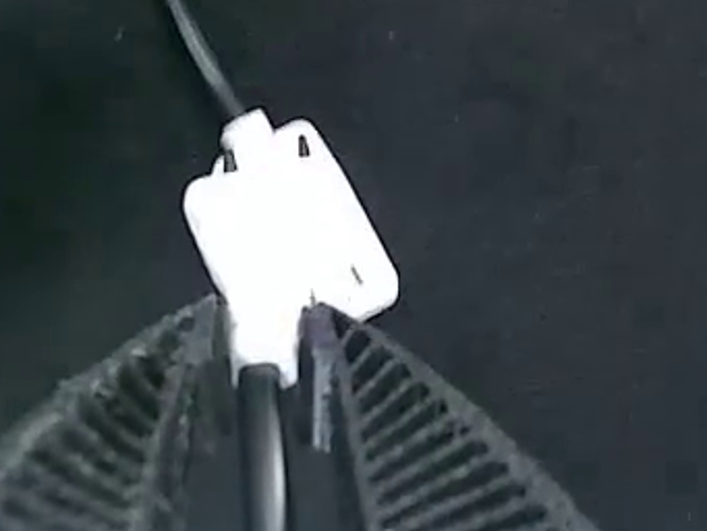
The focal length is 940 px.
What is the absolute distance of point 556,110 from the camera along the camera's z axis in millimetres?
261

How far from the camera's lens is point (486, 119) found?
0.838ft

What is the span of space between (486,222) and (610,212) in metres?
0.037

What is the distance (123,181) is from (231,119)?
3.1cm

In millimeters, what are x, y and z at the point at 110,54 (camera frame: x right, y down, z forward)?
(-60, -52, 229)

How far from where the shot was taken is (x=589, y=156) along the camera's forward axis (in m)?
0.264

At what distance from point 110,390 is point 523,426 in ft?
0.579

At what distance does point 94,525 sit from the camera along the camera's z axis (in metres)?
0.085

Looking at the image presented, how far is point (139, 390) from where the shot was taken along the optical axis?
0.106 metres

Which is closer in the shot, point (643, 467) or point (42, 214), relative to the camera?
point (42, 214)

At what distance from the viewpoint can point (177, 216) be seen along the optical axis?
0.773ft

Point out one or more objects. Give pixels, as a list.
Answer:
- white plug (289, 229)

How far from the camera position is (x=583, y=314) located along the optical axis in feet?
0.870

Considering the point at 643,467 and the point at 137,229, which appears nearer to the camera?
the point at 137,229

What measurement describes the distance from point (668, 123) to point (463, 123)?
0.062 metres

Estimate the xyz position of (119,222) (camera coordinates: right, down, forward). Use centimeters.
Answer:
(-5.8, -1.0, 23.2)

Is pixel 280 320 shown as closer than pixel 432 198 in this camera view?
Yes

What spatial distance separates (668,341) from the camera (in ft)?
0.893
